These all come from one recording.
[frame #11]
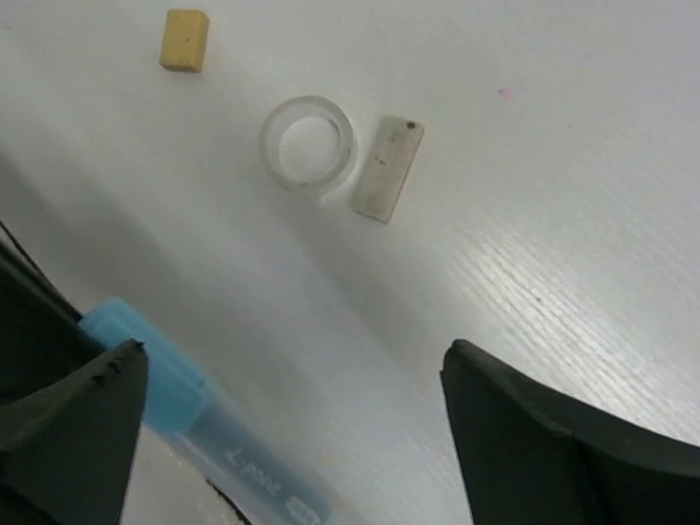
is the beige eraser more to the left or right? Left.
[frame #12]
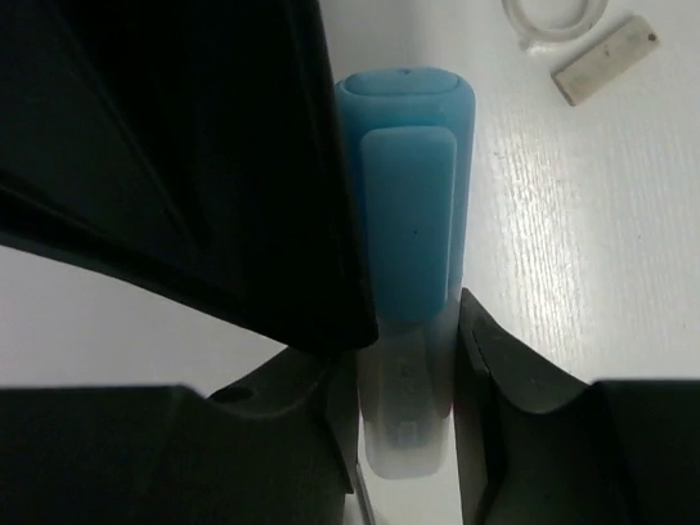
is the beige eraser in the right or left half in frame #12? Right.
